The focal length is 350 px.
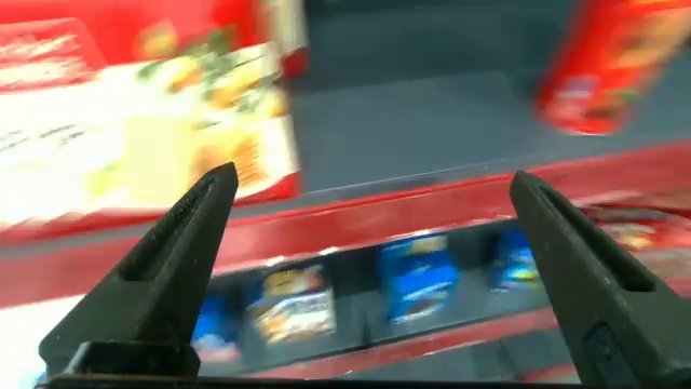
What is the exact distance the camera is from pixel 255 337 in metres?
0.595

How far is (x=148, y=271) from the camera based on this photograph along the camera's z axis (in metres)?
0.086

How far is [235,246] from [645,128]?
35.8cm

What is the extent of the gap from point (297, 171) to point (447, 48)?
23.0cm

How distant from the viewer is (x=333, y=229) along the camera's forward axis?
26.8 centimetres

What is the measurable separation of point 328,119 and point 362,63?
3.65 inches

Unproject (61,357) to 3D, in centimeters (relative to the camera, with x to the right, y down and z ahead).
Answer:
(-5.2, 2.9, 6.4)

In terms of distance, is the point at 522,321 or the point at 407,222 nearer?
the point at 407,222

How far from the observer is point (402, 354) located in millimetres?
600

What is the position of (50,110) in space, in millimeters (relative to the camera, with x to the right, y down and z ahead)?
(-144, -43, 171)

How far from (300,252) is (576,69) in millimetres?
252

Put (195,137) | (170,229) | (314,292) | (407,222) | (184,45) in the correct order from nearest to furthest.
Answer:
(170,229), (184,45), (195,137), (407,222), (314,292)

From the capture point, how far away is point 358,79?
0.348m

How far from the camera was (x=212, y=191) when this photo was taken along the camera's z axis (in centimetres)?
11.1

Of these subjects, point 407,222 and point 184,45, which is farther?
point 407,222

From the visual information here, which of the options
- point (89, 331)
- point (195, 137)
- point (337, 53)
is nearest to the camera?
point (89, 331)

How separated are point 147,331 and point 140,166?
0.541ft

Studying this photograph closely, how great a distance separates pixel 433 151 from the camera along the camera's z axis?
288 millimetres

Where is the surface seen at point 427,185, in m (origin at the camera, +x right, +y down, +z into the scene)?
(0.063, -0.010, 0.269)

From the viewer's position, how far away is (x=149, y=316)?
7.3 centimetres

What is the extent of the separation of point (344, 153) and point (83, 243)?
0.196 metres

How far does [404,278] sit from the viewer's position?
0.522 metres

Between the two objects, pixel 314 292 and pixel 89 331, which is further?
pixel 314 292
